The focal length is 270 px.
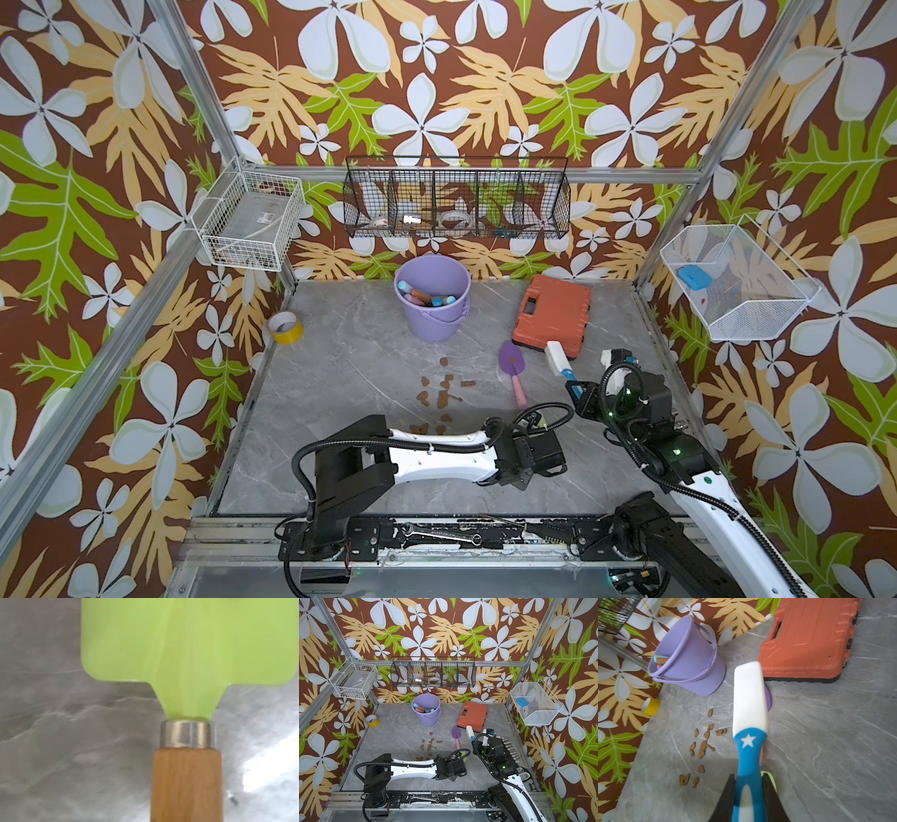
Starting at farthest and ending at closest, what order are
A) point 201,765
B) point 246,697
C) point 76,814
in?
1. point 76,814
2. point 246,697
3. point 201,765

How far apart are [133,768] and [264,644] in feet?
0.286

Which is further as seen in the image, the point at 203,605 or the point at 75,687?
the point at 75,687

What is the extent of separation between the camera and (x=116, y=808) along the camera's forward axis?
0.149 metres

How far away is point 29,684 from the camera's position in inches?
5.86

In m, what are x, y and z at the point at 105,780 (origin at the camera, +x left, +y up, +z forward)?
(0.022, -0.033, 0.148)

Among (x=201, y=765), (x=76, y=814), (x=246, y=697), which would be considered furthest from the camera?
(x=76, y=814)

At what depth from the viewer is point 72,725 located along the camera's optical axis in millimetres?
148

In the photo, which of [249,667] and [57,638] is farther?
[57,638]

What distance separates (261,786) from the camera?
5.34 inches

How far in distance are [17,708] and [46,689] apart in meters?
0.018

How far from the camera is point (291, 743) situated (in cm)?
13.1

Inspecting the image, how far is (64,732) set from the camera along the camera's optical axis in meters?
0.149

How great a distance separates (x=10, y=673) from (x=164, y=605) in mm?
94

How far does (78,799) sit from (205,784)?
9.3 centimetres

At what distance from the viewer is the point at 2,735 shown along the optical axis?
15.4 centimetres

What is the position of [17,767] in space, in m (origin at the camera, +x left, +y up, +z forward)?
(0.067, -0.027, 0.155)

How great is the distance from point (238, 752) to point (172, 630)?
7.2cm

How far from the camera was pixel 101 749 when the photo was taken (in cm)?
14.7

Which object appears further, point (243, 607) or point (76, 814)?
point (76, 814)

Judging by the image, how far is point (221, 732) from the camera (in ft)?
0.446

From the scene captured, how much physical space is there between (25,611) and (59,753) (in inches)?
2.76

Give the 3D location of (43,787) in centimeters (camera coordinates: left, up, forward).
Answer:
(5.4, -3.7, 15.4)
